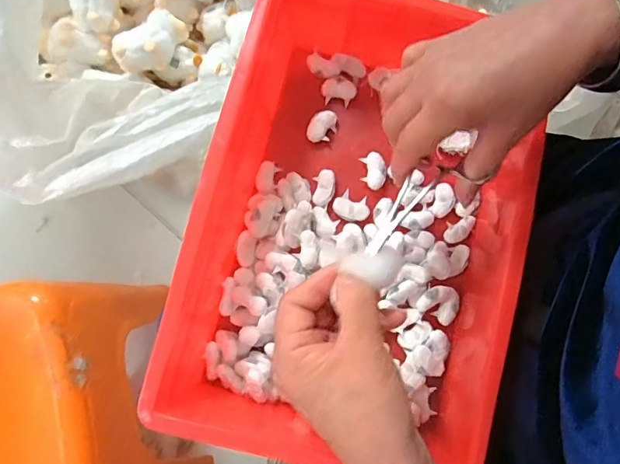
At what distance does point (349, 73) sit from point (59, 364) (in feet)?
1.444

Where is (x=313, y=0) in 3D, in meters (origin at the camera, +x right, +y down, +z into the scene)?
(0.005, -0.196, 0.396)

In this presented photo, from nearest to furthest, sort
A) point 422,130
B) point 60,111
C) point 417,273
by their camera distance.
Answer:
point 422,130
point 417,273
point 60,111

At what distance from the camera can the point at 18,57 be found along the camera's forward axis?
64.3 centimetres

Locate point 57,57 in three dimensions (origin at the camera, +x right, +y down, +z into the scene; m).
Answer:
(-0.406, -0.283, 0.805)

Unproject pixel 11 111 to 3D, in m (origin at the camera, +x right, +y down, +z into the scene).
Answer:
(-0.377, -0.153, 0.635)

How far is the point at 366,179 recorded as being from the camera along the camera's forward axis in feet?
1.407

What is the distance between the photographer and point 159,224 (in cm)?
90.9

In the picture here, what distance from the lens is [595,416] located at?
0.882 ft

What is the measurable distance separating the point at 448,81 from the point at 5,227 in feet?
2.955

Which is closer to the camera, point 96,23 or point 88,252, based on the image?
point 96,23

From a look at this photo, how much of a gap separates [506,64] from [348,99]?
207 mm

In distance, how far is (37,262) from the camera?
0.935 m

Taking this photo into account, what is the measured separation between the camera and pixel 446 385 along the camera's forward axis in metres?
0.396

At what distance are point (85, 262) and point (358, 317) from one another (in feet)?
2.773

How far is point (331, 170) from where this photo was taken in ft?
1.416

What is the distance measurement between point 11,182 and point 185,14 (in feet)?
1.434

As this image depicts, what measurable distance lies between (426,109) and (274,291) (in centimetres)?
20.6

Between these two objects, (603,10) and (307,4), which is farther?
(307,4)

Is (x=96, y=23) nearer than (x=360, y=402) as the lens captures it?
No

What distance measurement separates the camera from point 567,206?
423 mm

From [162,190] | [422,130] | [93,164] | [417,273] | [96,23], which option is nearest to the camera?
[422,130]

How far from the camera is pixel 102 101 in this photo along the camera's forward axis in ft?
2.359
